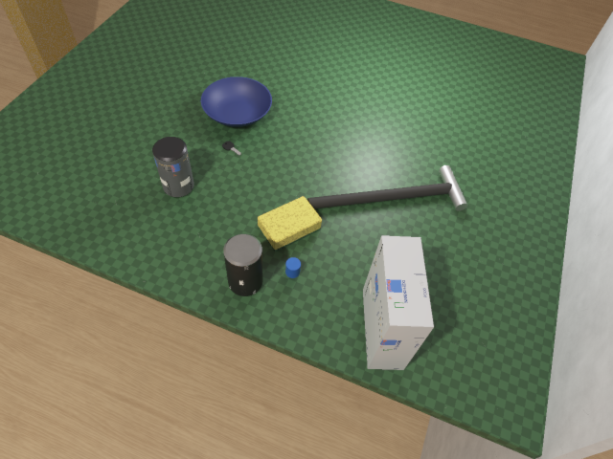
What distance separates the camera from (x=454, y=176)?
1.090 meters

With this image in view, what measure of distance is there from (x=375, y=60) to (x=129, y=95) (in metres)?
0.661

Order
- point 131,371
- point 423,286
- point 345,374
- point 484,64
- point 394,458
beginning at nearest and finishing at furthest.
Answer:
point 423,286 < point 345,374 < point 484,64 < point 394,458 < point 131,371

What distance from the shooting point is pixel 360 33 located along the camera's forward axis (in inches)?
55.47

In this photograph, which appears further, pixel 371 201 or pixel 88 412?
pixel 88 412

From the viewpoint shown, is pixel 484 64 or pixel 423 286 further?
pixel 484 64

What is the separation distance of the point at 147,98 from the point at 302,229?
55.4cm

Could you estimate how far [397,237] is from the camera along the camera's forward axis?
776 mm

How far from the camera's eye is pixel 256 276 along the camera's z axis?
0.864 metres

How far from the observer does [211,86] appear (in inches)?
46.54

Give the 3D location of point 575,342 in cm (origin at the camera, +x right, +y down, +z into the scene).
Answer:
(45.3, 19.1, 81.5)

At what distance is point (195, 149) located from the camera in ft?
3.654

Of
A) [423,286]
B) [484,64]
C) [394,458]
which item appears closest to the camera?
[423,286]

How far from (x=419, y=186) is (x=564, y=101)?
1.836ft

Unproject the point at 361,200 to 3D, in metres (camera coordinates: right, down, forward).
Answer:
(0.118, -0.063, 1.036)

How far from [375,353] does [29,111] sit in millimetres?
980

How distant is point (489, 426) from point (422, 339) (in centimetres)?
21.9

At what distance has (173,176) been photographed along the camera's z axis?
0.972 m

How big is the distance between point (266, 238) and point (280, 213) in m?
0.057

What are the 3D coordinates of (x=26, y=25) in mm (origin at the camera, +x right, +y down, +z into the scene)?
(-1263, -922, 2181)

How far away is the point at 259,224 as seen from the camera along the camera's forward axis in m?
0.984

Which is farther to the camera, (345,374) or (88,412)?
(88,412)

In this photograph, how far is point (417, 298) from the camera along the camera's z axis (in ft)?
2.350
